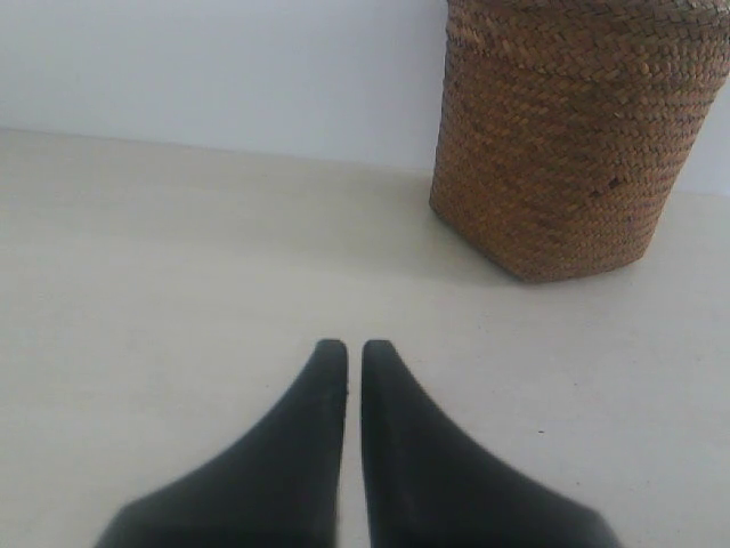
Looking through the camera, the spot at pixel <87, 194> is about 546 millimetres away.
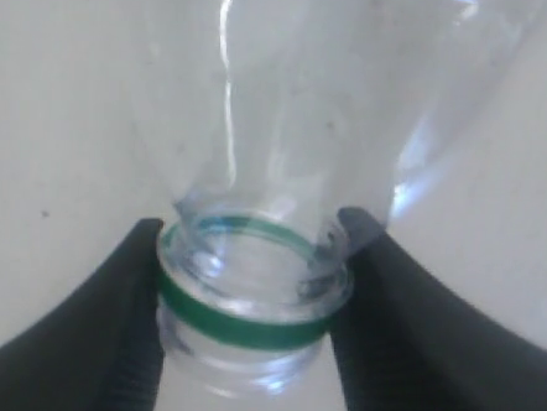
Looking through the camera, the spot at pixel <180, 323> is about 110 millimetres away.
